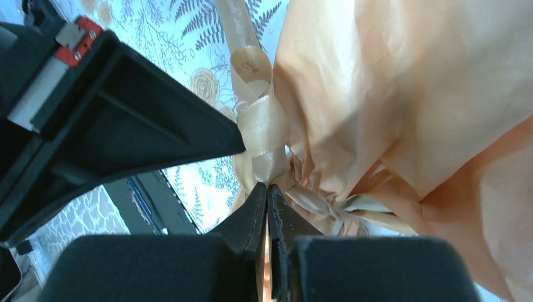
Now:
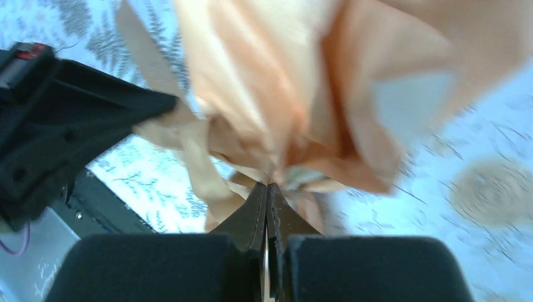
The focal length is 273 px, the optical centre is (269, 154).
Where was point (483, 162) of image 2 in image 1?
out of view
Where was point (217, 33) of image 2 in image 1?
[357, 26]
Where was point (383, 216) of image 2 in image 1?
hidden
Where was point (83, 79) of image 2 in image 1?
moved
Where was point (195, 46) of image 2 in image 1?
[316, 28]
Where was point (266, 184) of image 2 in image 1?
on the gripper
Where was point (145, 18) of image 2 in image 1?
out of view
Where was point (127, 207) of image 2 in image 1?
hidden
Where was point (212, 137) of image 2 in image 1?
[286, 134]
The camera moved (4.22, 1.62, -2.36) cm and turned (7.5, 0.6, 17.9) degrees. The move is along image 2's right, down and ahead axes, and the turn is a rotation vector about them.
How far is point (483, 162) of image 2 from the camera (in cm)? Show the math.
Match in image 1: out of view, so can't triangulate
Depth ≈ 16.8 cm
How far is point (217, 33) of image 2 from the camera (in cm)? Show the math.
Match in image 1: (357, 26)
Lens distortion: small
With the camera's turn undone = (357, 26) rotated by (-7.5, -0.6, -17.9) degrees = (313, 48)
Shift in x = 313 - 217 = 96 px
Pixels from centre = 313 - 269 = 44 px
Depth = (focal length · move right - pixels from centre · move ahead) / shift = (273 · 4.22 - 44 · (-2.36)) / 96 = (1152.06 - (-103.84)) / 96 = 1255.9 / 96 = 13.1 cm
